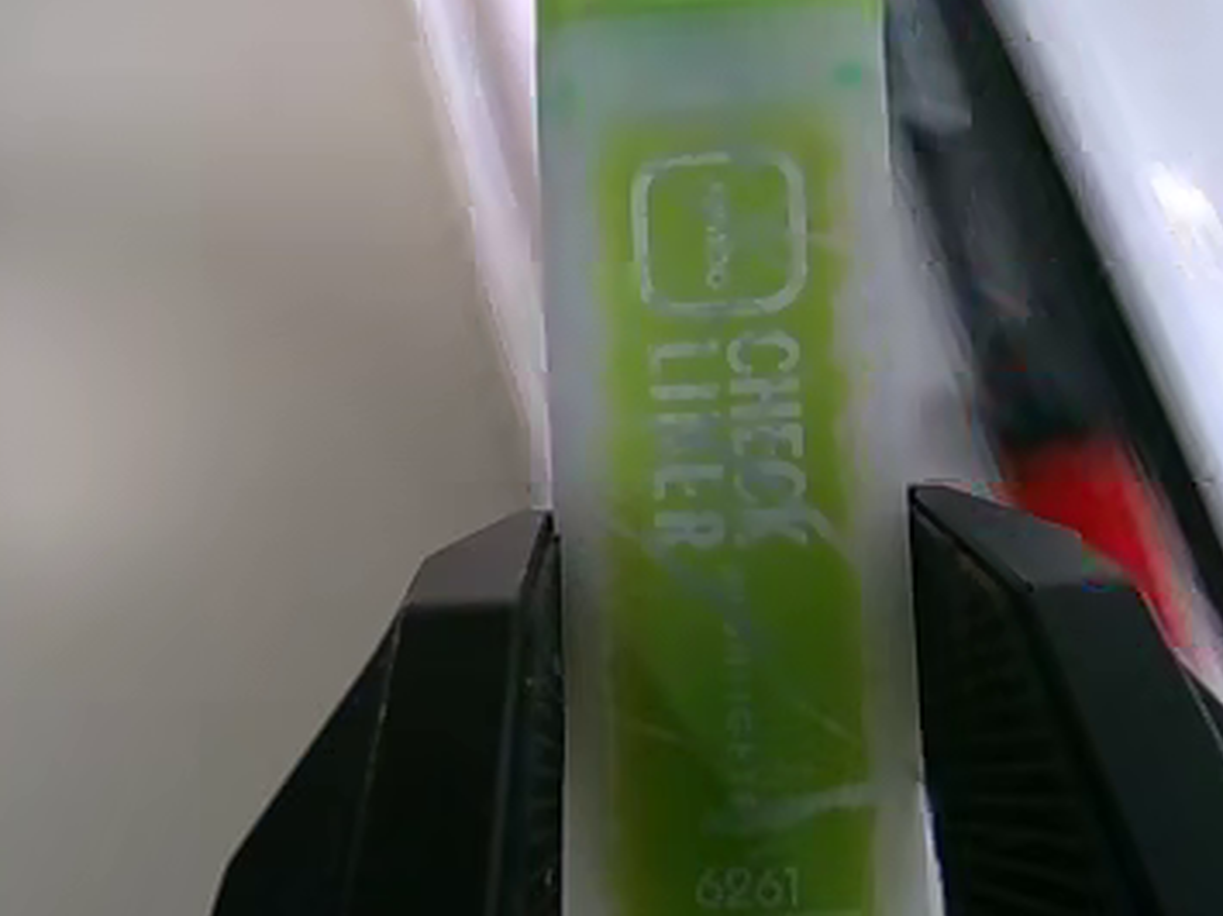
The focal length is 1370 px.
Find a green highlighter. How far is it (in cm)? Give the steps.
Location: (711, 390)
Opposite edges: (552, 383), (869, 370)
Apparent size = sqrt((869 - 552)^2 + (383 - 370)^2) = 317 px
True size: about 2.1 cm
Depth = focal length * true size / apparent size = 1370 * 2.1 / 317 = 9.1 cm
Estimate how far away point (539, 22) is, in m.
0.10
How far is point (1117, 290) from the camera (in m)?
0.20
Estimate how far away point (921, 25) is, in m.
0.21
